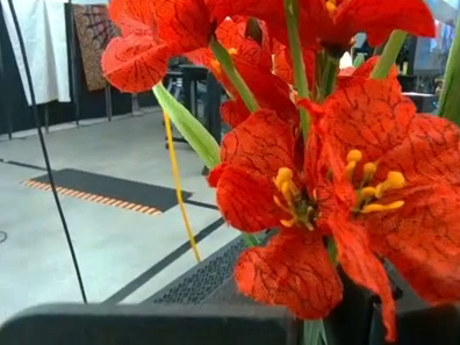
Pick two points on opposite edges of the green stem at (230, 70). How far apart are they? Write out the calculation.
Actual span ~ 2.1 cm
Endpoints: (211, 37), (253, 110)
Span in the image = sqrt((253 - 211)**2 + (110 - 37)**2) = 84 px
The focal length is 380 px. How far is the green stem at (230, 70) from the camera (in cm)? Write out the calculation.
Distance from the camera = focal length * actual span / span in the image = 380 * 2.1 / 84 = 9.5 cm
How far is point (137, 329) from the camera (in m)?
0.035
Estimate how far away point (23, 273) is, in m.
2.024
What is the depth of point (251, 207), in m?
0.091
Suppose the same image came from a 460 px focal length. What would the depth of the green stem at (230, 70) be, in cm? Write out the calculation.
Distance from the camera = focal length * actual span / span in the image = 460 * 2.1 / 84 = 11.5 cm
